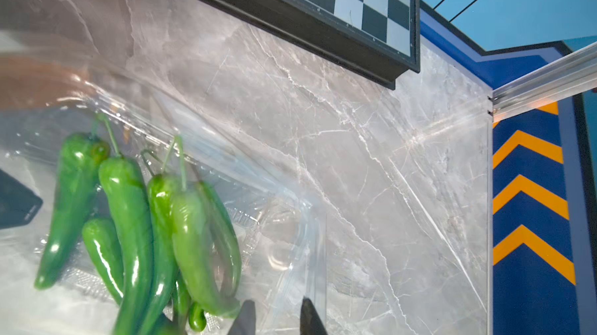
Which vertical edge of the frame is the closest one to the pepper seen at x=83, y=150, left or right?
A) left
B) right
A) left
Should the gripper head right in the camera's view if it wants to get sideways closer to the pepper seen at x=83, y=150?
A) yes
B) no
B) no
